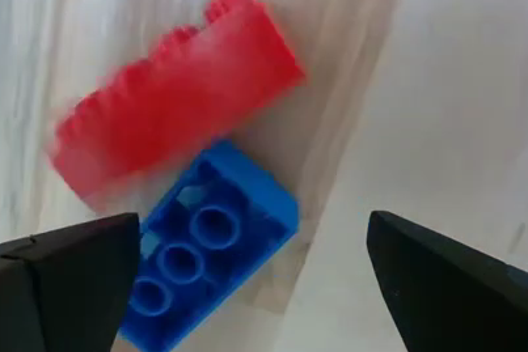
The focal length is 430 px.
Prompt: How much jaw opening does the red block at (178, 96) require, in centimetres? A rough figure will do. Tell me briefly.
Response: In reality, the red block at (178, 96) is 3 cm wide.

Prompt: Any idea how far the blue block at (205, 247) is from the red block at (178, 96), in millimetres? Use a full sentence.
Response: A straight line from the blue block at (205, 247) to the red block at (178, 96) would be 44 mm long.

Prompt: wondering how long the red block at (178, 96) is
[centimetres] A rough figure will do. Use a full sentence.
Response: The estimated length of the red block at (178, 96) is 7 cm.

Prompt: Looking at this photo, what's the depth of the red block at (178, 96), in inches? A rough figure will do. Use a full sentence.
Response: The red block at (178, 96) is at a depth of 4 in.

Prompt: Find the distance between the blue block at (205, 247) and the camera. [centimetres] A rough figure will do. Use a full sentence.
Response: The blue block at (205, 247) appears at a camera distance of 12 cm.

